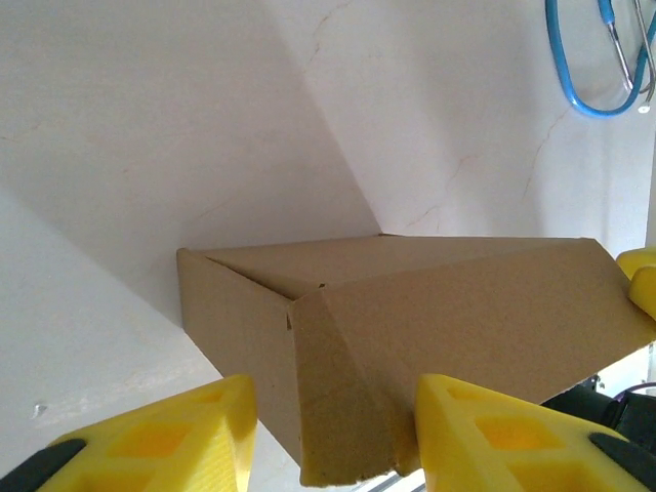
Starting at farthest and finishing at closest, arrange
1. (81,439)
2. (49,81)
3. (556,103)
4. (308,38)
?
(556,103) → (308,38) → (49,81) → (81,439)

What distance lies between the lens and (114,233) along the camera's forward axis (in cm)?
21.4

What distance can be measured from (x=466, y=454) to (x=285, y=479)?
0.918ft

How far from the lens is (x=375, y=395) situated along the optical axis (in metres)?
0.10

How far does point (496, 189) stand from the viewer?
1.261 feet

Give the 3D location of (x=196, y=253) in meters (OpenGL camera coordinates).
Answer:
(-0.070, -0.004, -0.214)

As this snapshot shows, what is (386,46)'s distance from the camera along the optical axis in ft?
0.96

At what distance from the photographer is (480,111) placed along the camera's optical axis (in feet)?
1.17

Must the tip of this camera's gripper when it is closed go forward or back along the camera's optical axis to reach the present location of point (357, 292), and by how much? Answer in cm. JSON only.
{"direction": "forward", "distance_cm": 2.1}

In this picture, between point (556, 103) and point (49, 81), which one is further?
point (556, 103)

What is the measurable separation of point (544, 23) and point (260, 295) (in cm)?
42.1

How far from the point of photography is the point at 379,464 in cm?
8.9

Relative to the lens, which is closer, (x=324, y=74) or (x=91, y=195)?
(x=91, y=195)

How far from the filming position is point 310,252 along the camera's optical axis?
0.20 meters

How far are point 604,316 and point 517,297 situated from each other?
45 millimetres

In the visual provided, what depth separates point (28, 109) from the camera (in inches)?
7.37

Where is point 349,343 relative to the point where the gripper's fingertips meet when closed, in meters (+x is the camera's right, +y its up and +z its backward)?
(0.004, 0.010, -0.010)

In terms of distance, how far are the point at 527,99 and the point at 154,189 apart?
355mm

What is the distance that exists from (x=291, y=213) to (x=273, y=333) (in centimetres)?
15.9

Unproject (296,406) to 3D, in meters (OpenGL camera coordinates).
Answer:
(-0.008, -0.042, -0.105)

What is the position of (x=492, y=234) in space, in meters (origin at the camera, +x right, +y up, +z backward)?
(0.159, 0.011, -0.390)

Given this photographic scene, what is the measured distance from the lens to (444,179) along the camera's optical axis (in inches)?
13.53

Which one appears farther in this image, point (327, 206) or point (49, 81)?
point (327, 206)

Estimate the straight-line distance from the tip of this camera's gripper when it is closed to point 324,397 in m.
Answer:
0.005

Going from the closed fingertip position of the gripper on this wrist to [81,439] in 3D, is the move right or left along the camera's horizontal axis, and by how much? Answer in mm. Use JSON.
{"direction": "left", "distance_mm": 41}

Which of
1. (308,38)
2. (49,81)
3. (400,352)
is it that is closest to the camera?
(400,352)

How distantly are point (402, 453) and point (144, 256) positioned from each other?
7.22 inches
